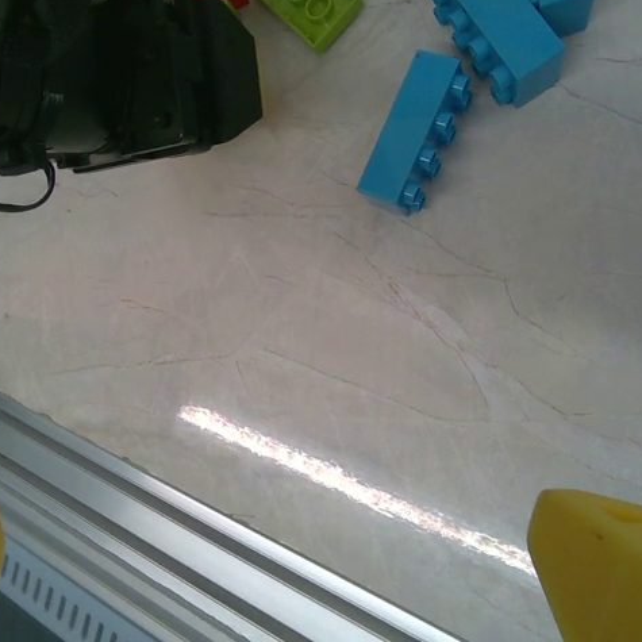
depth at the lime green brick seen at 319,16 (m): 0.260
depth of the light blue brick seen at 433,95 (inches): 8.6
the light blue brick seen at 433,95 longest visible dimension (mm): 64
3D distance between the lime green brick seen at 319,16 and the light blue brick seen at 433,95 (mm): 81
